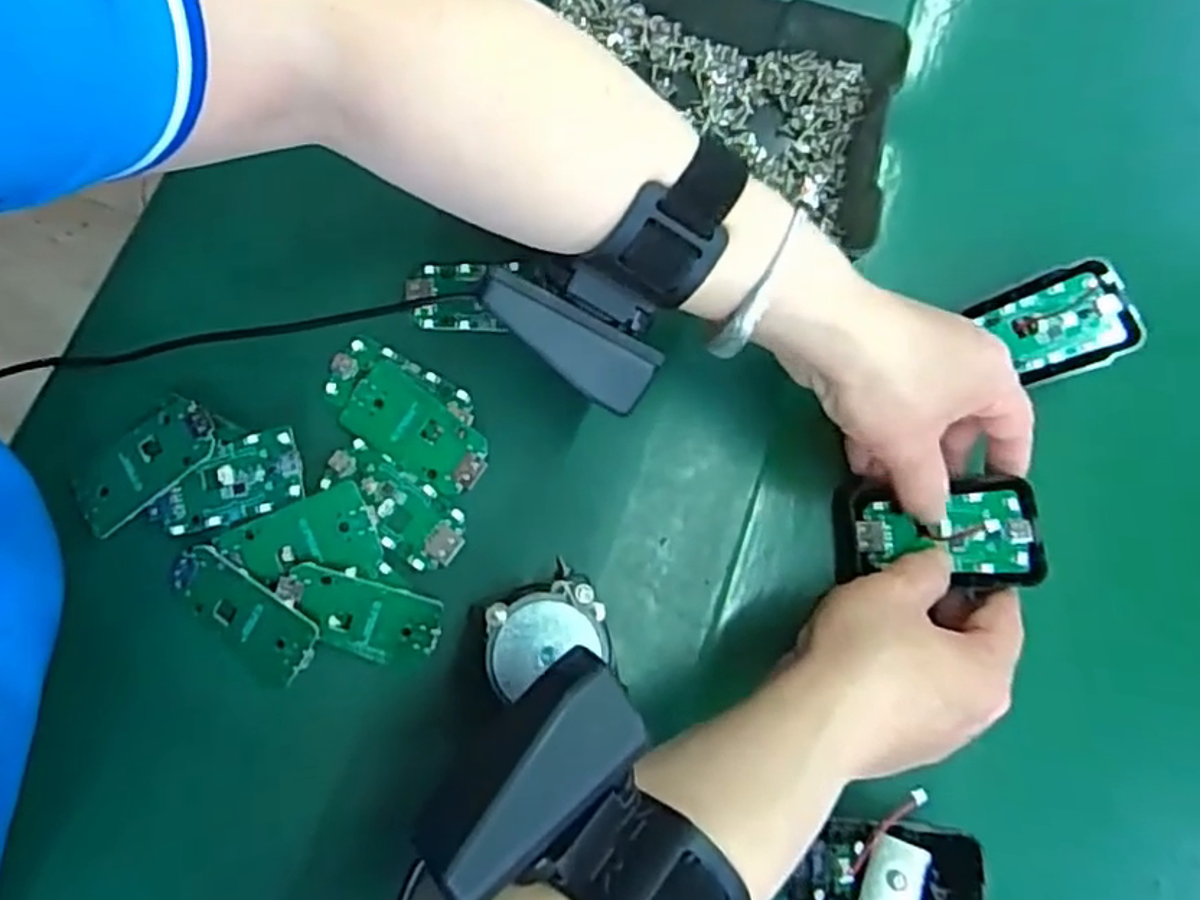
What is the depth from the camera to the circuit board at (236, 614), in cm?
33.7
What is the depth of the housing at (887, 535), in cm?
35.7
